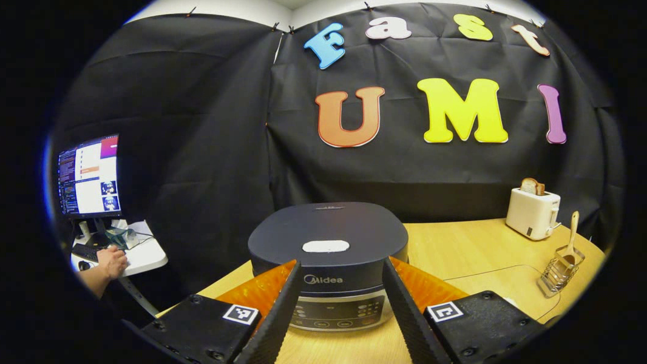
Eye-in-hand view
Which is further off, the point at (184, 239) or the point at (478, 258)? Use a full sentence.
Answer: Of the point at (184, 239) and the point at (478, 258), the more remote from the camera is the point at (184, 239).
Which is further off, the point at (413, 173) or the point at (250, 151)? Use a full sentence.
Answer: Of the point at (413, 173) and the point at (250, 151), the more remote from the camera is the point at (250, 151).
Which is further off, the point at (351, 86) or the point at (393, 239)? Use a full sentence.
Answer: Of the point at (351, 86) and the point at (393, 239), the more remote from the camera is the point at (351, 86).
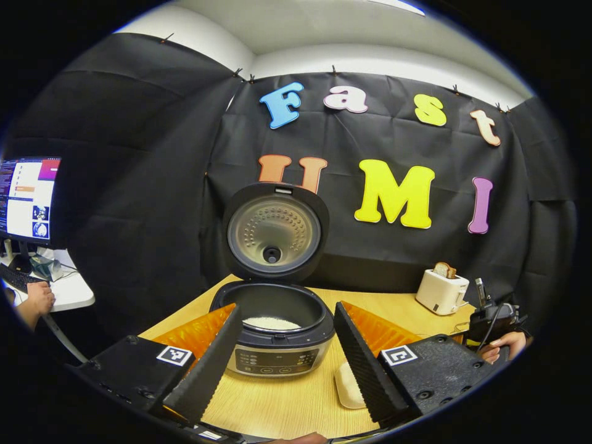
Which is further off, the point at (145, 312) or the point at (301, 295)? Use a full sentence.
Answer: Of the point at (145, 312) and the point at (301, 295), the more remote from the camera is the point at (145, 312).
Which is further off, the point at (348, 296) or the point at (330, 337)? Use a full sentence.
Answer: Of the point at (348, 296) and the point at (330, 337), the more remote from the camera is the point at (348, 296).
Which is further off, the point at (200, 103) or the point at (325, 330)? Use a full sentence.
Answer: Of the point at (200, 103) and the point at (325, 330), the more remote from the camera is the point at (200, 103).
